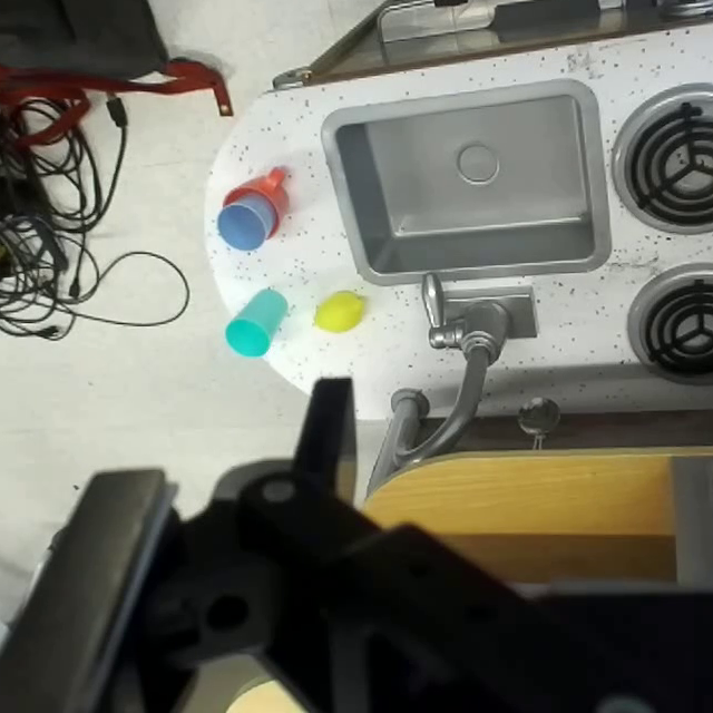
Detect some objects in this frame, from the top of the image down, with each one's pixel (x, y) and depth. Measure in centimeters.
metal sink: [510, 181], 80.6 cm
orange cup: [270, 186], 75.8 cm
blue cup: [245, 223], 74.0 cm
yellow lemon: [341, 312], 81.4 cm
metal faucet: [481, 330], 75.7 cm
blue cup: [251, 333], 80.4 cm

